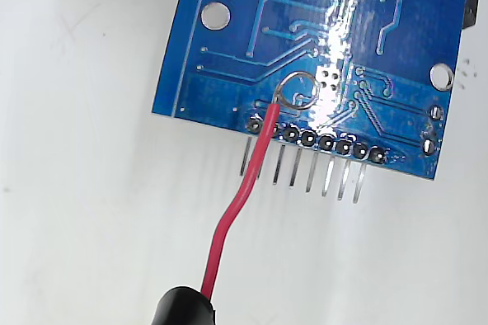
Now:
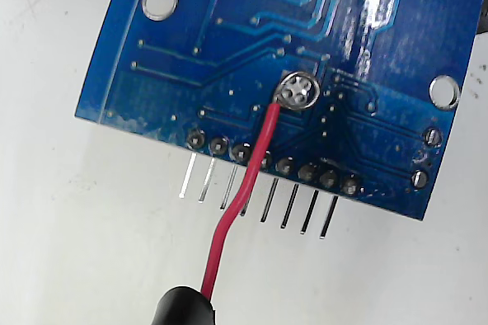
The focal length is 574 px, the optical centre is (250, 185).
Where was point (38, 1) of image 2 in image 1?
[75, 26]
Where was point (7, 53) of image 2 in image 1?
[49, 73]
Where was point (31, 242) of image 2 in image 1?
[81, 244]
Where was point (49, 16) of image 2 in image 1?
[87, 39]
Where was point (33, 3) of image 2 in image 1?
[71, 28]
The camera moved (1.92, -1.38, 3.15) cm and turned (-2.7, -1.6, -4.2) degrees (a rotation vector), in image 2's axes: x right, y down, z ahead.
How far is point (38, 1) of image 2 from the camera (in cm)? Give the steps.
In image 1: (75, 26)
Lens distortion: too large to triangulate
Estimated depth ≈ 20.4 cm
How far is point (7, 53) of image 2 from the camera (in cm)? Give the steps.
In image 1: (49, 73)
Lens distortion: too large to triangulate
Estimated depth ≈ 20.6 cm
